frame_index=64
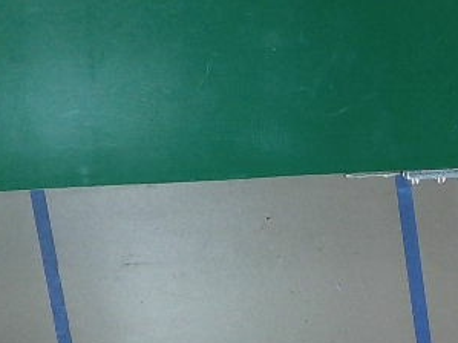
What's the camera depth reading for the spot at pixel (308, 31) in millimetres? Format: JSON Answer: {"estimate_mm": 393}
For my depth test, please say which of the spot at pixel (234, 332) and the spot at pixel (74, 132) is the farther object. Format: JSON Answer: {"estimate": "spot at pixel (234, 332)"}
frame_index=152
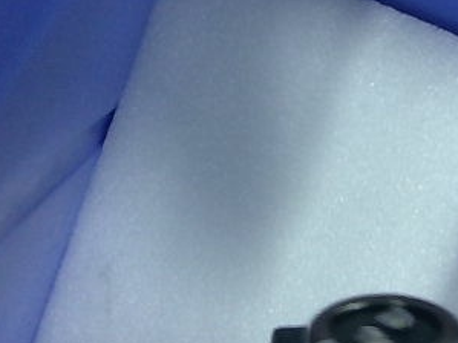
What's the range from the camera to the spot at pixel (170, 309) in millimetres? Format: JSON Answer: {"estimate_mm": 234}
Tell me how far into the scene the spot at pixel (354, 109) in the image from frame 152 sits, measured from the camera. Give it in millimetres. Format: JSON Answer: {"estimate_mm": 215}
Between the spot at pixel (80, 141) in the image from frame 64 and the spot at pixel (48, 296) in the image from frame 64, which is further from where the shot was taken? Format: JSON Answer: {"estimate": "spot at pixel (48, 296) in the image from frame 64"}
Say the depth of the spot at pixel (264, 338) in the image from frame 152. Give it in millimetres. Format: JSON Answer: {"estimate_mm": 234}
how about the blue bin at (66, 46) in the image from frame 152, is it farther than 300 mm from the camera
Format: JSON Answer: {"estimate": false}
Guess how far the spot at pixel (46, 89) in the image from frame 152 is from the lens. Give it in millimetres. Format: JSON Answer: {"estimate_mm": 147}
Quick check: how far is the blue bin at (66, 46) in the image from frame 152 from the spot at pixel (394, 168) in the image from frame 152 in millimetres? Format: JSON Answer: {"estimate_mm": 113}
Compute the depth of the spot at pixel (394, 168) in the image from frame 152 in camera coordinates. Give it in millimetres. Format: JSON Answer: {"estimate_mm": 218}
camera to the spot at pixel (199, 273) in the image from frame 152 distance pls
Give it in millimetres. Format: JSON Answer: {"estimate_mm": 231}
